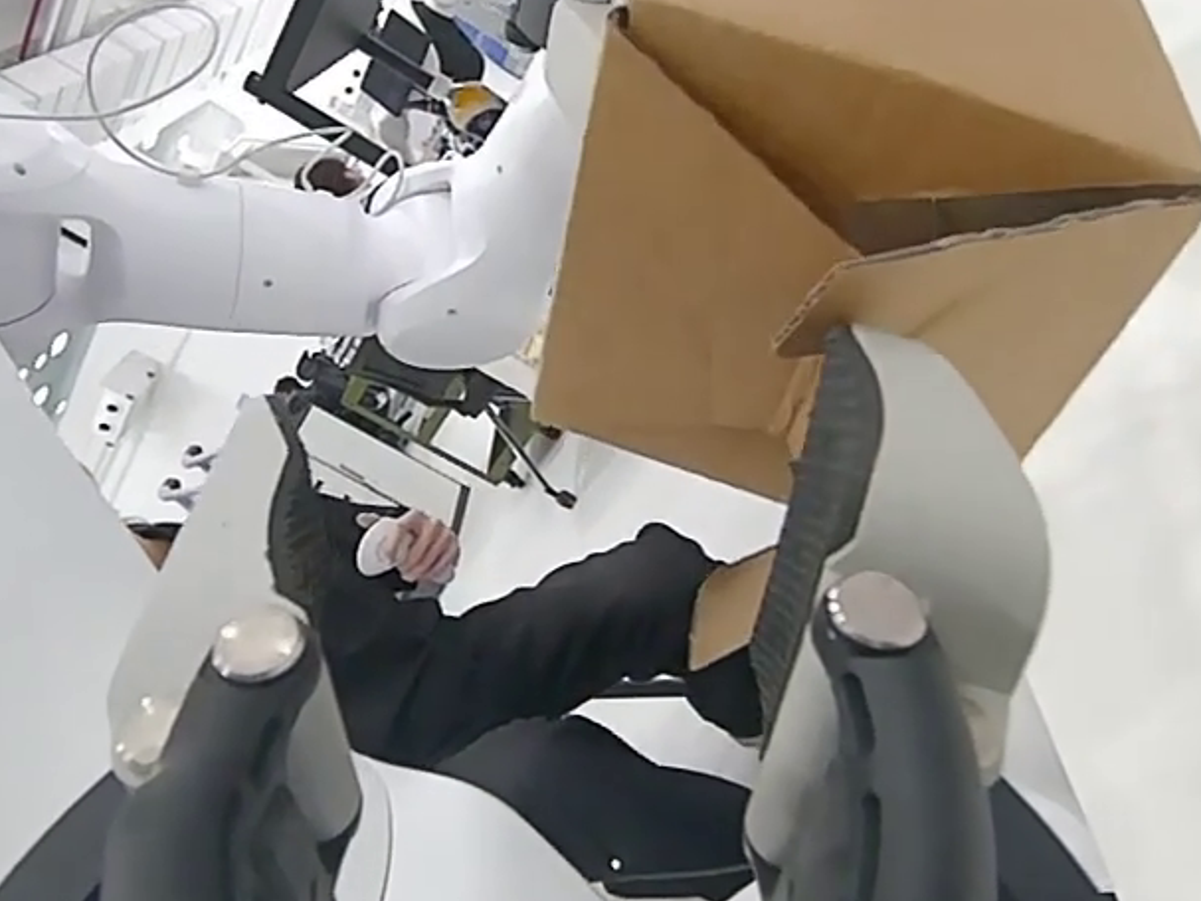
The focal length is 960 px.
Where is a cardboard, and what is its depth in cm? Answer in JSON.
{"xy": [873, 96], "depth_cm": 11.2}
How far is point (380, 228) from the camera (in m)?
0.537
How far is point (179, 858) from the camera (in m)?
0.068
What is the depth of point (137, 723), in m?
0.080
